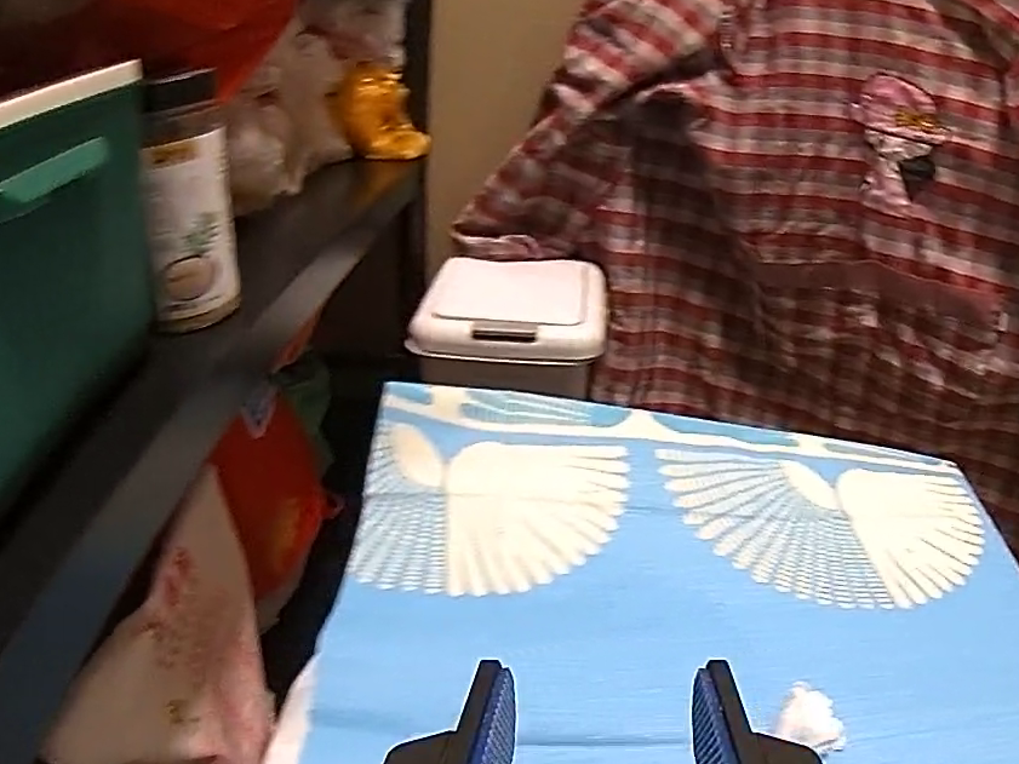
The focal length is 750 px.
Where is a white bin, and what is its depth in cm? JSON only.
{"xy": [494, 326], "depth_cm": 69.7}
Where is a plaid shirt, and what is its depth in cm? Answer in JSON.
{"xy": [959, 222], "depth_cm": 68.3}
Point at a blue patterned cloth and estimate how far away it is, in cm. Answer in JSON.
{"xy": [602, 550], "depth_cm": 48.5}
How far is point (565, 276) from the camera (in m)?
0.81
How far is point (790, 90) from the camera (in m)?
0.70
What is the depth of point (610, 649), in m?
0.41
